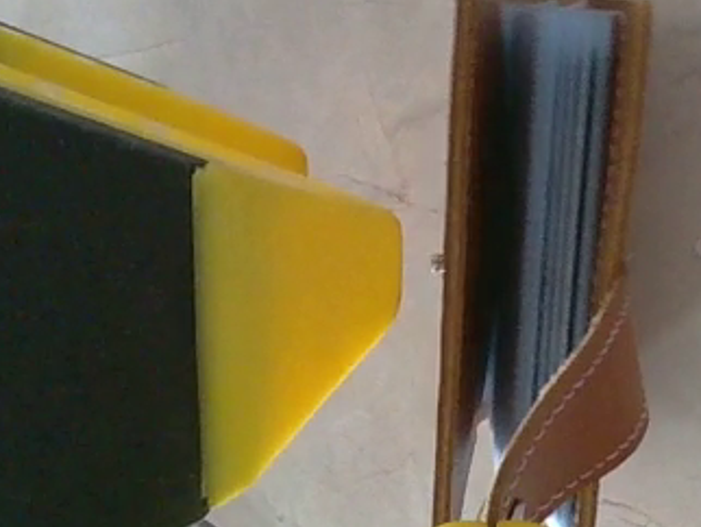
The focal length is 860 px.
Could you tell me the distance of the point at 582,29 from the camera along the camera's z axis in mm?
137

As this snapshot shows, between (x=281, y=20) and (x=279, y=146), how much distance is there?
0.314ft

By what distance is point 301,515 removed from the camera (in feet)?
0.98

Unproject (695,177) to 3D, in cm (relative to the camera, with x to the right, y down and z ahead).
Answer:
(7.3, -1.8, 17.3)

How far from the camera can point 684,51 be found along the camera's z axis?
0.17m

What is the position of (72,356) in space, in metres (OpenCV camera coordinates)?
(-0.025, 0.008, 0.082)

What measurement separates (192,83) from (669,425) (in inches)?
7.54

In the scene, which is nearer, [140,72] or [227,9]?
[227,9]

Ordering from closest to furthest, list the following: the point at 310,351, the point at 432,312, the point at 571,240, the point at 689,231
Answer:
the point at 310,351 < the point at 571,240 < the point at 689,231 < the point at 432,312

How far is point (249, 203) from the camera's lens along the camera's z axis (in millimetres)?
87

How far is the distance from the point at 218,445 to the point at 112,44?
267 mm

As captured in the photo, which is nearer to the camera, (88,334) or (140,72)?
(88,334)

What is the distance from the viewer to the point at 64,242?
80 millimetres

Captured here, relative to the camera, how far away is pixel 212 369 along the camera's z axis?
0.291 ft

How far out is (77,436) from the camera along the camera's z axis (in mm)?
84

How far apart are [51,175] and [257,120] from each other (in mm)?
201

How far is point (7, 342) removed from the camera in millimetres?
80

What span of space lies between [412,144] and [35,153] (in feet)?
0.53

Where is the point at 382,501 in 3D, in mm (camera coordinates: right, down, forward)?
(10, 74, 267)

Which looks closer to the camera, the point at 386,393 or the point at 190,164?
the point at 190,164

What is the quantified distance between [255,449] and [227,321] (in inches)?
0.59

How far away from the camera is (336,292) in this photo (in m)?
0.10

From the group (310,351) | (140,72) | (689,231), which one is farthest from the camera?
(140,72)
